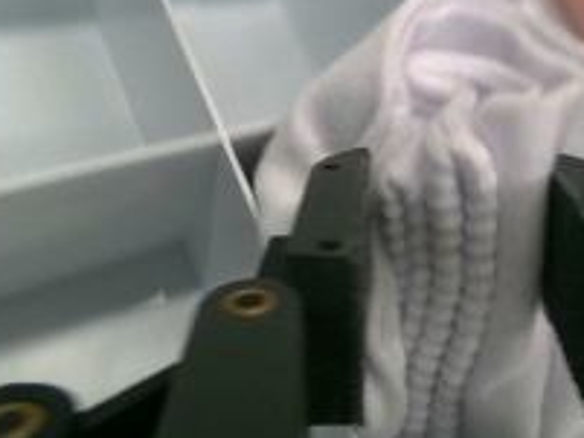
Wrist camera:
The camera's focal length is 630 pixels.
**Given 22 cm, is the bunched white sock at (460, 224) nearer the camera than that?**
Yes.

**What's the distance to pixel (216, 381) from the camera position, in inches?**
2.3

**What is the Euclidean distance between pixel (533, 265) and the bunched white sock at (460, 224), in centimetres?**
1.3

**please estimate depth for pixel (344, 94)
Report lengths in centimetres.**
10.6

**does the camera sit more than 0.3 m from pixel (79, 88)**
No.

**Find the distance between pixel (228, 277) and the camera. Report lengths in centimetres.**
14.0

